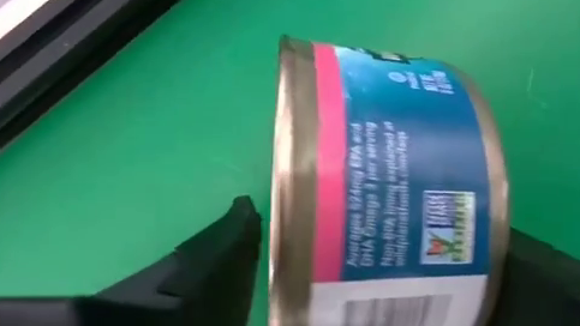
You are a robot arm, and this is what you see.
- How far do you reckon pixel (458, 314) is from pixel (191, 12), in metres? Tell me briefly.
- As the crow flies, pixel (458, 314) to pixel (191, 12) is 0.143 m.
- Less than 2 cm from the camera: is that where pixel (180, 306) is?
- No.
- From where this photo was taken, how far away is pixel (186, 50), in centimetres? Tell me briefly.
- Along the camera's viewing axis, pixel (186, 50) is 15.7 cm out.
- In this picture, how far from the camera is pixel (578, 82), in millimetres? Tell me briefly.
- The camera sees pixel (578, 82) at a depth of 151 mm.
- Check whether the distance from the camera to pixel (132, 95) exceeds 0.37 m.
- No.
